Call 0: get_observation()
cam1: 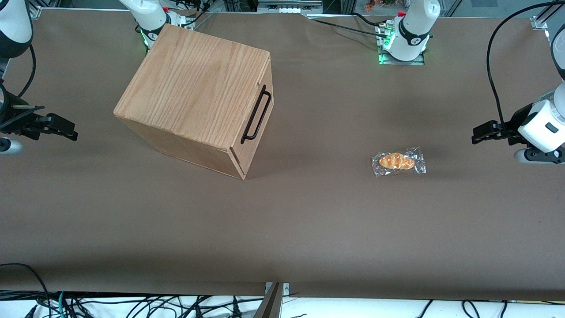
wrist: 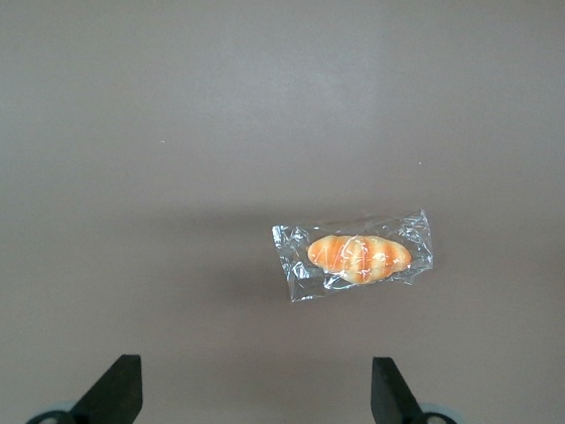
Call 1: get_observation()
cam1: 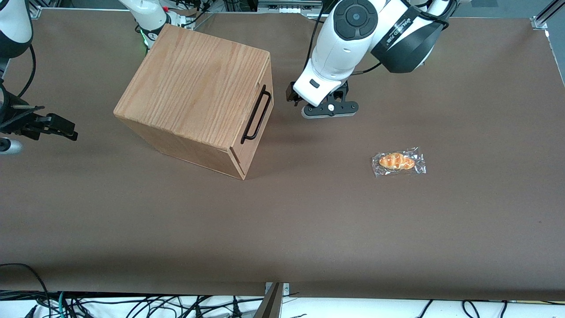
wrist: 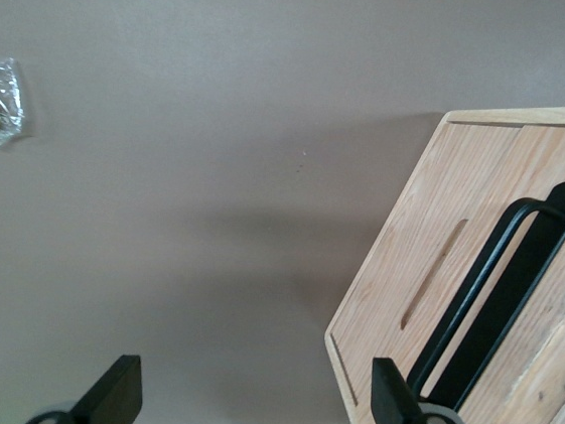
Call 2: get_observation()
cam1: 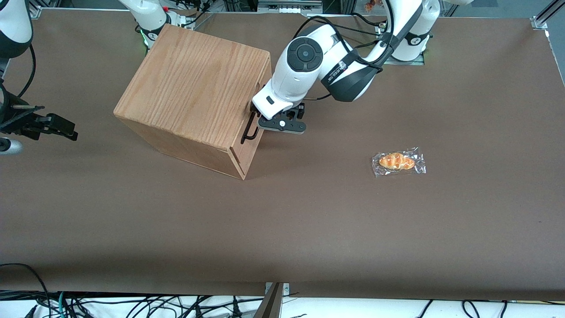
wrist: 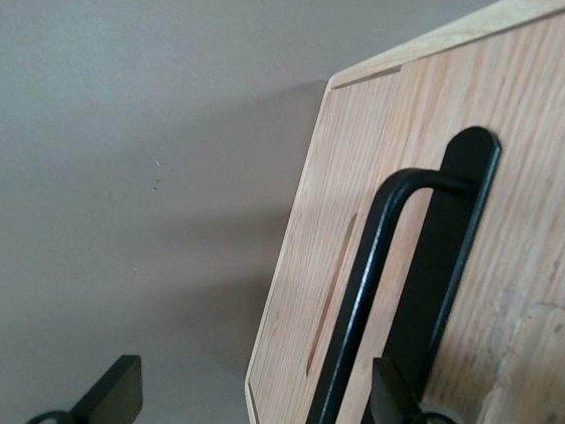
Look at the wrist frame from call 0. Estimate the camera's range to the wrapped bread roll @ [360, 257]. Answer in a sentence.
The camera is 0.492 meters from the wrapped bread roll @ [360, 257].
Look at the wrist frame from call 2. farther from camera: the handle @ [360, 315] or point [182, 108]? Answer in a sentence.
Point [182, 108] is farther.
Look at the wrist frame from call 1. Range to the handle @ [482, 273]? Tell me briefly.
Somewhere near 0.248 meters.
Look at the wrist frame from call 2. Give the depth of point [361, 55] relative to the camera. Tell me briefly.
Estimated at 0.391 meters.
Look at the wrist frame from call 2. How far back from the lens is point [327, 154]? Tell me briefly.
Looks like 0.332 meters.
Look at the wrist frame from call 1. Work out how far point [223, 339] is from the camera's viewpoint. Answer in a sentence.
The camera is 0.528 meters from point [223, 339].
